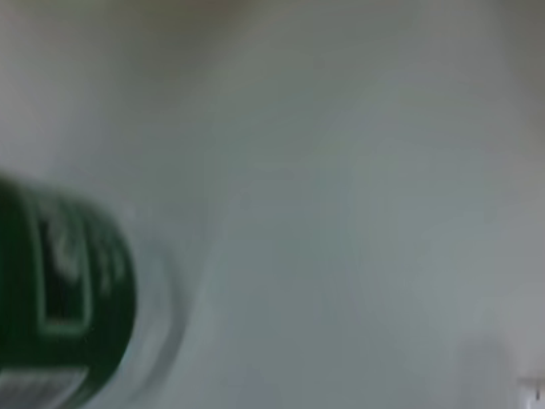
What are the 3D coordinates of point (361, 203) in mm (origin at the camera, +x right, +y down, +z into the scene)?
(25, 0, 223)

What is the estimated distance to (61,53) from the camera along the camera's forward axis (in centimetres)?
26.9

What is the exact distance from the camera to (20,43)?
276 millimetres

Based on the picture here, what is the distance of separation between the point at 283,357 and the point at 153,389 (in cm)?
4.0

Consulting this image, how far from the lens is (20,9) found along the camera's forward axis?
279 mm

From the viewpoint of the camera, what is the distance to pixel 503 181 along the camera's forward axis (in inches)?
8.28

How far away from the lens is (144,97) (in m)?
0.255

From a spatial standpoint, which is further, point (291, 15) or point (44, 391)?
point (291, 15)

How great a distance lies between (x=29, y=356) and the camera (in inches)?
6.87

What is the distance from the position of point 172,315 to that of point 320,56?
86mm

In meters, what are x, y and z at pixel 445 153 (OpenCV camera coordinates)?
(0.047, -0.014, 0.217)

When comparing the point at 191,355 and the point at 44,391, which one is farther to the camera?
the point at 191,355

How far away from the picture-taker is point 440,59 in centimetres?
22.3

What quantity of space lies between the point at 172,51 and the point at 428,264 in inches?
4.13

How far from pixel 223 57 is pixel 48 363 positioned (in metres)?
0.109

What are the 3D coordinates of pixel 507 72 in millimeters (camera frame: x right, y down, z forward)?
(63, -36, 216)

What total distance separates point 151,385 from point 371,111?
3.93 inches

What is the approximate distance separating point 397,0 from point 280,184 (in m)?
0.062

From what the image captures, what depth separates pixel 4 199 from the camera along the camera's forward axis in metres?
0.177

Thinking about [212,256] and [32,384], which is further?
[212,256]

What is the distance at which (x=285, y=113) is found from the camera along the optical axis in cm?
23.7
